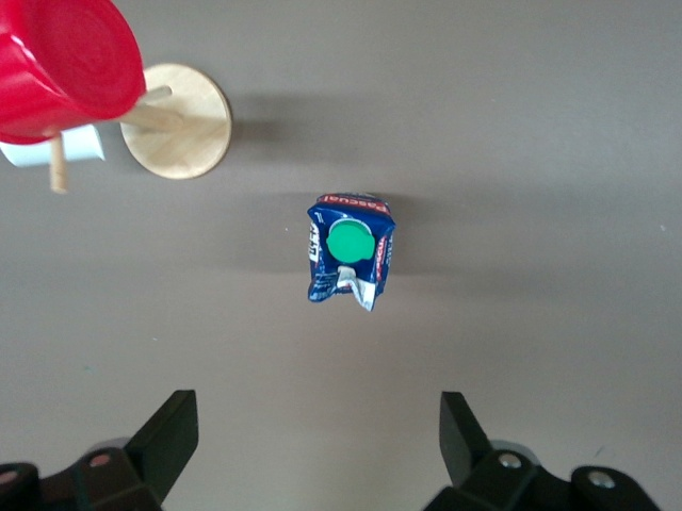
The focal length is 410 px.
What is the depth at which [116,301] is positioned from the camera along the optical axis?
0.52m

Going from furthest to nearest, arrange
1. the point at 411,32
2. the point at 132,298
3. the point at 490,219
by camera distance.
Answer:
the point at 132,298
the point at 490,219
the point at 411,32

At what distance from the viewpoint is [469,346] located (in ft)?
1.72

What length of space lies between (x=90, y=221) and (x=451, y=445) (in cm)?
51.3

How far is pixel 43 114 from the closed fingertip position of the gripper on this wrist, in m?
0.19

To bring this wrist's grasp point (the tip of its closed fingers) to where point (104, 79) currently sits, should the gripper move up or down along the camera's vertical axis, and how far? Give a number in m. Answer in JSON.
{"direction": "up", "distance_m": 0.152}

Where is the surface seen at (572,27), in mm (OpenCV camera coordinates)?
(245, -250, 438)

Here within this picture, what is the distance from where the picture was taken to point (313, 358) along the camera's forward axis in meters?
0.53

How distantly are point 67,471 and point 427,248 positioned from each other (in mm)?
433

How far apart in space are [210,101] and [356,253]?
27.4 cm

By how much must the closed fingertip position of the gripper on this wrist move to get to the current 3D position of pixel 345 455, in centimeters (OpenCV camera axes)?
(1.2, 20.6, 40.1)

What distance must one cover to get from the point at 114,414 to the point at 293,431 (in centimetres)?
24.6

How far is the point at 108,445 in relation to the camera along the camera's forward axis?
0.57 m

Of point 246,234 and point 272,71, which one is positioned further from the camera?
point 246,234

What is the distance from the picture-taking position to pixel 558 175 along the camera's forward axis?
473mm

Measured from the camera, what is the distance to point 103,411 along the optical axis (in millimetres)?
559

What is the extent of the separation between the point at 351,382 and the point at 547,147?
37.1 cm

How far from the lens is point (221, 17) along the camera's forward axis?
0.44 meters

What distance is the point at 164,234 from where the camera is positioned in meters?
0.50

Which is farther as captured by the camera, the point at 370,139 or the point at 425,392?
the point at 425,392

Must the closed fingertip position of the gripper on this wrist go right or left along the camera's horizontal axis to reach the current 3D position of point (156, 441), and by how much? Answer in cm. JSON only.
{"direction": "left", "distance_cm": 4.4}

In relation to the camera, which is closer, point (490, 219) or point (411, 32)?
point (411, 32)

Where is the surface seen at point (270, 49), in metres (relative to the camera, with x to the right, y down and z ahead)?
(-0.081, -0.231, 0.450)

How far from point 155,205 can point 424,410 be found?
1.407 feet

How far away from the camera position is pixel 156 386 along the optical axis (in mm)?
549

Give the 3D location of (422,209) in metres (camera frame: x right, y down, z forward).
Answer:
(0.092, -0.060, 0.486)

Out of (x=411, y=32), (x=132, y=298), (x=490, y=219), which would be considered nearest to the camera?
(x=411, y=32)
